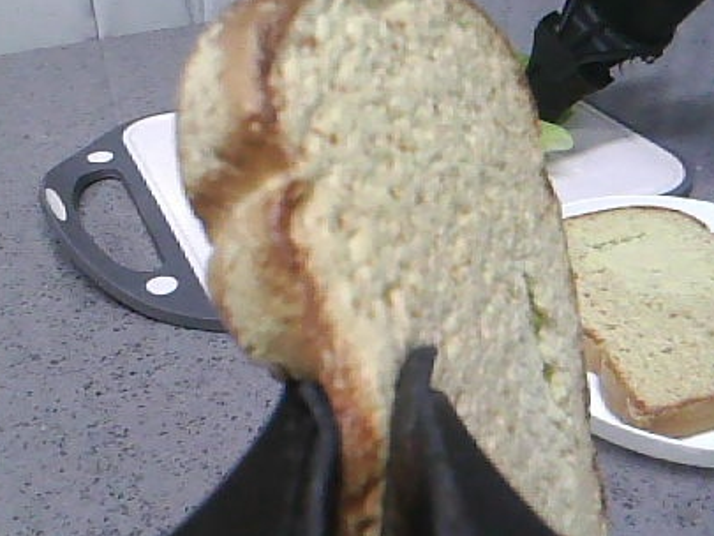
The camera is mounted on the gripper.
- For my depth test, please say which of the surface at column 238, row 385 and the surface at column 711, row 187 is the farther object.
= surface at column 711, row 187
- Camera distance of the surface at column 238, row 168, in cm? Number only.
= 11.4
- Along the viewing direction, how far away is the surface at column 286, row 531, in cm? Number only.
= 7.9
